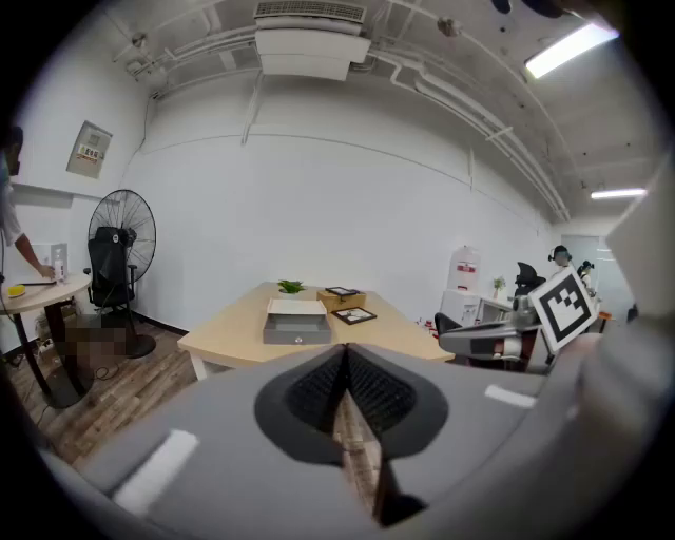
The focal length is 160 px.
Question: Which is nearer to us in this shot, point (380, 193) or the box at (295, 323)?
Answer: The box at (295, 323)

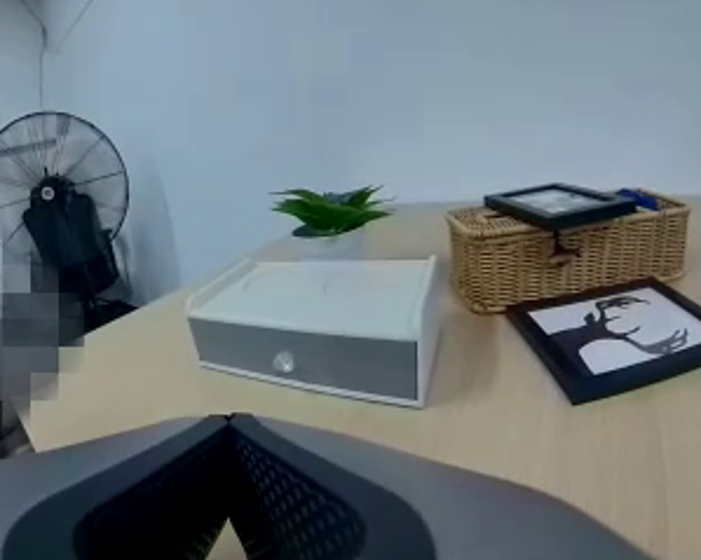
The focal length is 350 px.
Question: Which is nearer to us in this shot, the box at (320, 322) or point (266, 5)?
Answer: The box at (320, 322)

